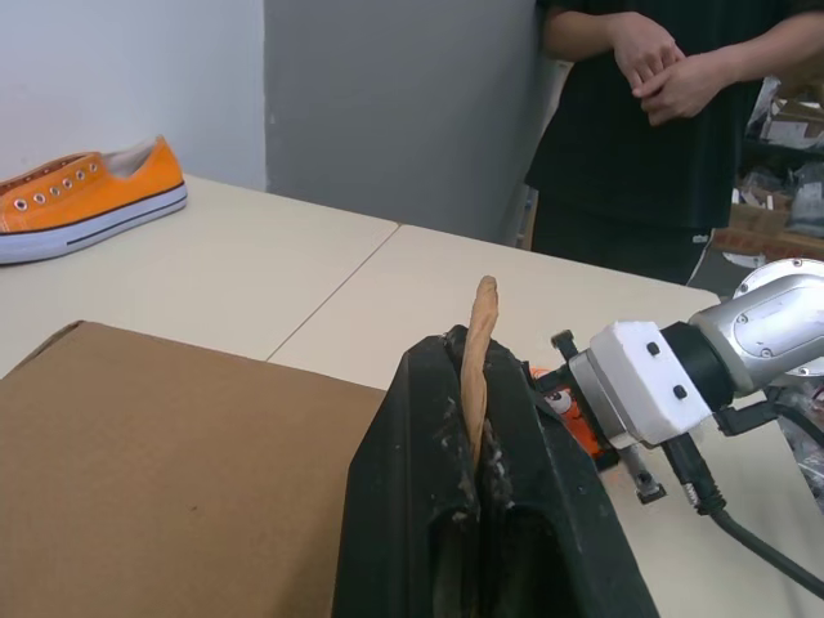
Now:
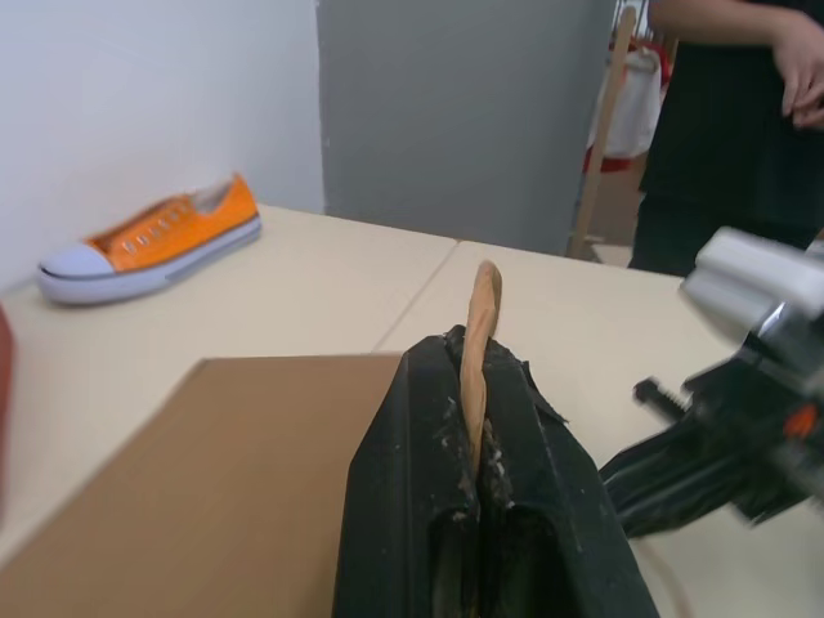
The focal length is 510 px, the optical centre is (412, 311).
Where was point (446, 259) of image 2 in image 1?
[384, 242]
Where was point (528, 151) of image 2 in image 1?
[479, 141]
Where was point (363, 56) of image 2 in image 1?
[312, 28]
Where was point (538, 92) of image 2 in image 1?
[492, 81]
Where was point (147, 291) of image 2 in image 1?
[42, 257]
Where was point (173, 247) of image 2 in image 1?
[77, 210]
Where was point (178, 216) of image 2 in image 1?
[86, 176]
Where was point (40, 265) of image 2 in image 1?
out of view
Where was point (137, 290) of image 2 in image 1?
[29, 255]
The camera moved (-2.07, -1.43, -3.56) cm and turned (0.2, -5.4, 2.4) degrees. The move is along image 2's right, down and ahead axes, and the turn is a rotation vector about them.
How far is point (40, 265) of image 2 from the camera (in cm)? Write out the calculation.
Match in image 1: out of view, so can't triangulate
Depth by eye ≈ 49.3 cm
